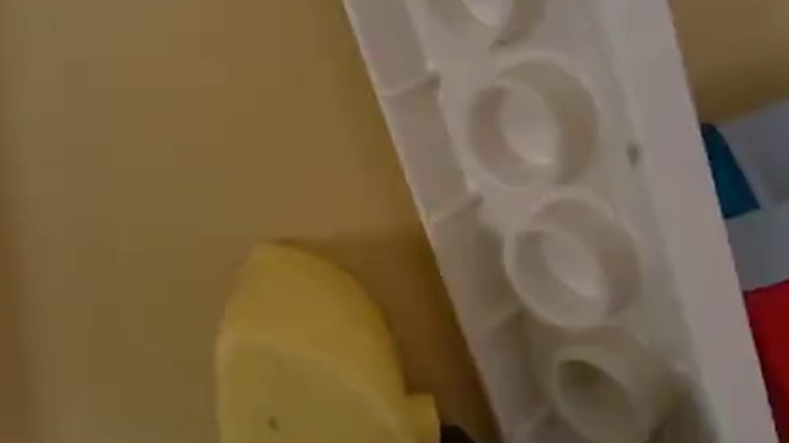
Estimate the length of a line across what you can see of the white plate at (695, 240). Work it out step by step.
True span ~ 3.0 cm
Edges: (438, 266), (716, 195)
Span in the image = sqrt((716 - 438)**2 + (266 - 195)**2) = 287 px
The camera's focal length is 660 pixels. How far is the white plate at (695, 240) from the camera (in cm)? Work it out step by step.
Depth = focal length * true span / span in the image = 660 * 3.0 / 287 = 6.9 cm
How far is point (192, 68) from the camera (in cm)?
8.8
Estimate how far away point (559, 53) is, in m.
0.066
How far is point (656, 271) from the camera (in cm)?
6.6
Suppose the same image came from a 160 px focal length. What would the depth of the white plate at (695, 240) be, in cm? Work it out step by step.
Depth = focal length * true span / span in the image = 160 * 3.0 / 287 = 1.7 cm
